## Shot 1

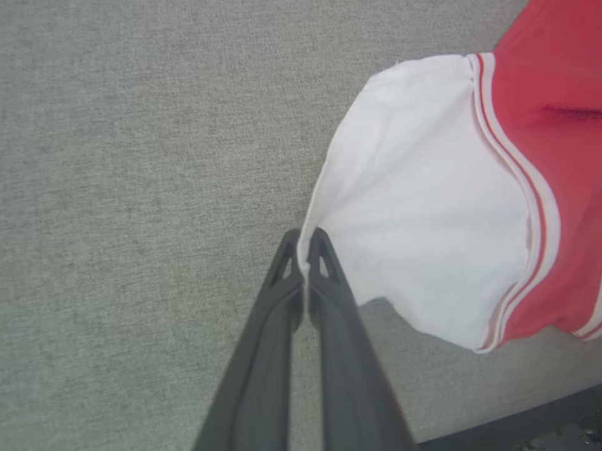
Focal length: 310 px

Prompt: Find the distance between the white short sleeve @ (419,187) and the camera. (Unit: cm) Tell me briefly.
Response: Around 14 centimeters.

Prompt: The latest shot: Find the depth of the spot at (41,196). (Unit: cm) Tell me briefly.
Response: About 15 centimeters from the camera.

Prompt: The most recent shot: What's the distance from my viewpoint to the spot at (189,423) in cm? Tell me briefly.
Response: Its depth is about 15 centimeters.

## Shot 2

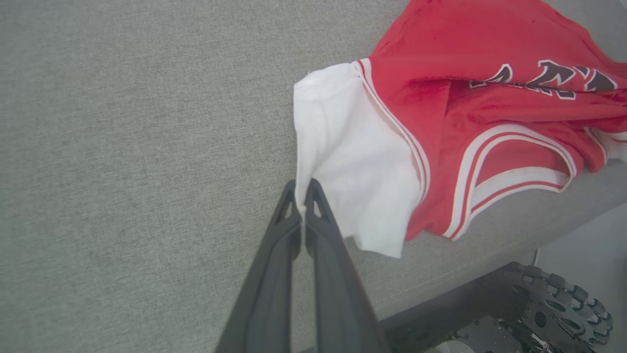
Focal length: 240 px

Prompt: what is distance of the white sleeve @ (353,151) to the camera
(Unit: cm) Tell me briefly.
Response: It's roughly 16 centimeters from the lens.

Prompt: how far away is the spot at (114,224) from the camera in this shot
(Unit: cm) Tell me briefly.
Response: It's about 16 centimeters away.

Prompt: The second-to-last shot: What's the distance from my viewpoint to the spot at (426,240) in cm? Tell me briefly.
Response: The depth is 14 centimeters.

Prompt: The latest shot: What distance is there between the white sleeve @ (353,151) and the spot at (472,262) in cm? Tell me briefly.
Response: I'd say 16 centimeters.

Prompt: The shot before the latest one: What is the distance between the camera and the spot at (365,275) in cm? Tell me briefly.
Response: The spot at (365,275) sits about 14 centimeters away.

